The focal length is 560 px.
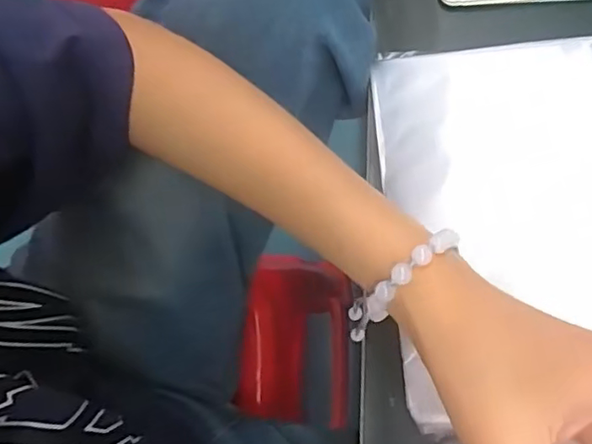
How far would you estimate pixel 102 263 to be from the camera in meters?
0.409

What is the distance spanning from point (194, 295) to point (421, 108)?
0.705 feet

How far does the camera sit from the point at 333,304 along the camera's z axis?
2.988 feet

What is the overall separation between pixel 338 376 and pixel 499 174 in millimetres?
582

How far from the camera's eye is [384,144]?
36.6 cm

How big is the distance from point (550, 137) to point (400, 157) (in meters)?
0.097

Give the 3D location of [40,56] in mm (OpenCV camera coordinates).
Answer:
(-104, -72, 266)

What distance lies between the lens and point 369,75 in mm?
372

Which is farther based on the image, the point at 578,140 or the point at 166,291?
the point at 166,291

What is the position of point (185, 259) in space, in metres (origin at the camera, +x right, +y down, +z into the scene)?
(-0.070, 0.023, 0.420)

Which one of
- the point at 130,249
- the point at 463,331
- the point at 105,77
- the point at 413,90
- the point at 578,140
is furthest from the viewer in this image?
the point at 130,249

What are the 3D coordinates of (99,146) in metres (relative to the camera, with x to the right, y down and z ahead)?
(-0.097, -0.041, 0.322)

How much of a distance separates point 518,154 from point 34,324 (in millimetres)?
292

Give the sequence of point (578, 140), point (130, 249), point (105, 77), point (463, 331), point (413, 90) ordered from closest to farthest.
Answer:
point (463, 331) → point (105, 77) → point (578, 140) → point (413, 90) → point (130, 249)

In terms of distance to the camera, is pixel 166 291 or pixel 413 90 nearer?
pixel 413 90

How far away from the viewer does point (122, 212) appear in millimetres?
377

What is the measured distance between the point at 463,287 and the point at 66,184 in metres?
0.221

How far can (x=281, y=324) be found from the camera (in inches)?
27.14

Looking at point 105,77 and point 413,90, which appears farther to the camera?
point 413,90

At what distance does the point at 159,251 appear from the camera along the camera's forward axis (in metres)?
0.405

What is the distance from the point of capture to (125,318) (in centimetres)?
43.4

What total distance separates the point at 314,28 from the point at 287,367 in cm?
45.4

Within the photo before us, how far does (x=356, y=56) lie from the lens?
0.342 meters
